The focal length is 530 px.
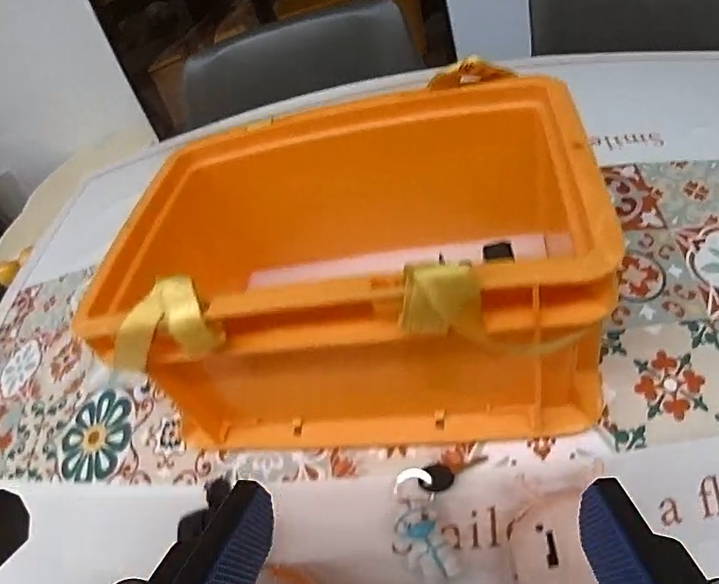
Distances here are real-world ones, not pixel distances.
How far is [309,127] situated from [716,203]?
356 mm

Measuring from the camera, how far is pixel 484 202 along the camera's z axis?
1.265 ft

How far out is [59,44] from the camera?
143.4 centimetres

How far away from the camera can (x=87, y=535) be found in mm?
347

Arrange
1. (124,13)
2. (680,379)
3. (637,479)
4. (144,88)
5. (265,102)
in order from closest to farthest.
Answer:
1. (637,479)
2. (680,379)
3. (265,102)
4. (124,13)
5. (144,88)

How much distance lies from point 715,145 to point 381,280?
454 millimetres

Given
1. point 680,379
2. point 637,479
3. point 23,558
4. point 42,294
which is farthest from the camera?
point 42,294

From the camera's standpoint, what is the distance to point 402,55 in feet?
2.335

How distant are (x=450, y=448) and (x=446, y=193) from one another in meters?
0.186

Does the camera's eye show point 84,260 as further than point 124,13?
No

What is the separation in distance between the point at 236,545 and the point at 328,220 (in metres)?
0.343

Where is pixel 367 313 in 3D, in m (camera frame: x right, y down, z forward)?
(0.003, 0.010, 0.238)

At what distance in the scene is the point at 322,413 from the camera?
1.072 ft

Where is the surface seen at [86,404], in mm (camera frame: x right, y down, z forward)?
(-264, 99, 446)

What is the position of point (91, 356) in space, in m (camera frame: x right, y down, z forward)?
(-0.280, 0.058, 0.492)

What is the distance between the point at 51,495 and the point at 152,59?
1.294m

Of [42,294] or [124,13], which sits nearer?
[42,294]

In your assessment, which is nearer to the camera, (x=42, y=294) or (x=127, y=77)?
(x=42, y=294)

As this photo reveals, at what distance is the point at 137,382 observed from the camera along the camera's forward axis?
0.443 m

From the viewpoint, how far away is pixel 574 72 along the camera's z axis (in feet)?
2.029

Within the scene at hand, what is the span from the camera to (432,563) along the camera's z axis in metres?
0.253

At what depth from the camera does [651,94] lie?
1.777 ft

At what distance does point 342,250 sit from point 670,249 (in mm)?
272
